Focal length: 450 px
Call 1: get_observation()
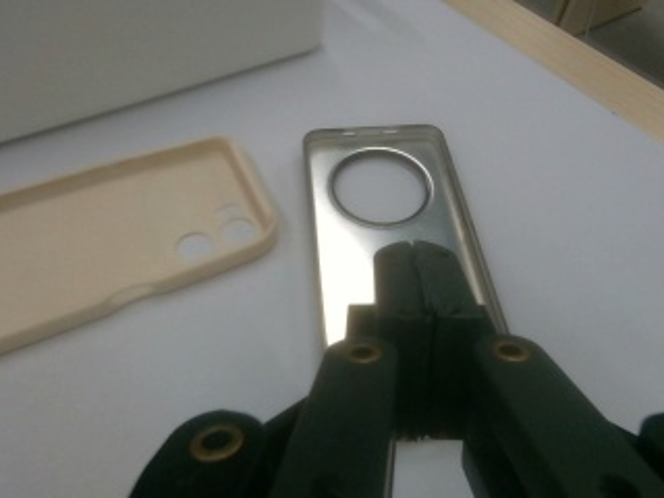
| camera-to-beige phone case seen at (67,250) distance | 0.218 m |
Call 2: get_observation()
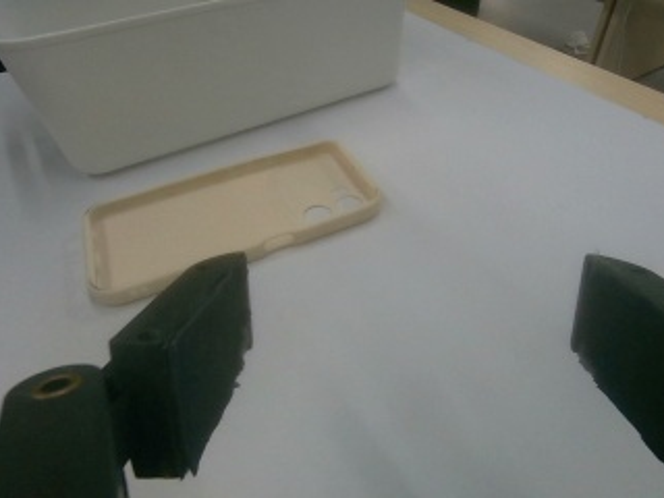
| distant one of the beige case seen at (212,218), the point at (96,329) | the beige case seen at (212,218) |
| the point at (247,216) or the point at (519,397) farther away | the point at (247,216) |
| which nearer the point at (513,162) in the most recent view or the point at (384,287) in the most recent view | the point at (384,287) in the most recent view |
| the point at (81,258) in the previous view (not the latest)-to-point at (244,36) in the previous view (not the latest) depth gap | 0.062 m |
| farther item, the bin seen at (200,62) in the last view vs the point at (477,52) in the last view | the point at (477,52) in the last view |
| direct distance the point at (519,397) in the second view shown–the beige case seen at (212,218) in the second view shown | 0.196 m |
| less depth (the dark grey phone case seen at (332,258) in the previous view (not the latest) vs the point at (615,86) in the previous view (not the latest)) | the dark grey phone case seen at (332,258) in the previous view (not the latest) |
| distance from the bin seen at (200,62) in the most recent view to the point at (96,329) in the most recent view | 0.176 m |
